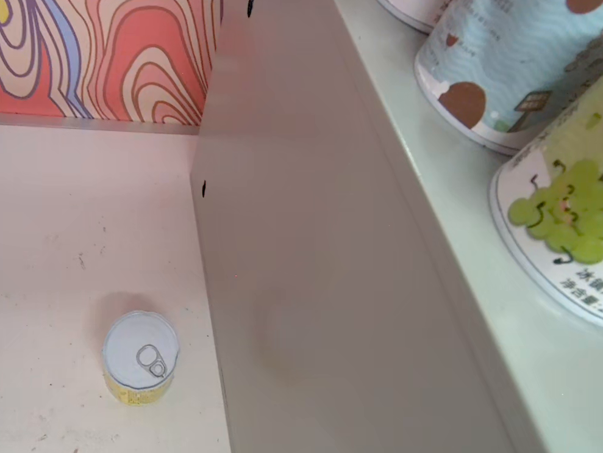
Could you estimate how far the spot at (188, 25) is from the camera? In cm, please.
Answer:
Estimated at 55 centimeters.
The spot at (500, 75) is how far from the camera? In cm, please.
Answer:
Depth: 18 centimeters.
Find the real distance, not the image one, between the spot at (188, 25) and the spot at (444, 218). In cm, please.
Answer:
Best guess: 50 centimeters.
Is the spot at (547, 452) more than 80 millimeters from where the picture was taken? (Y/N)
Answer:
Y
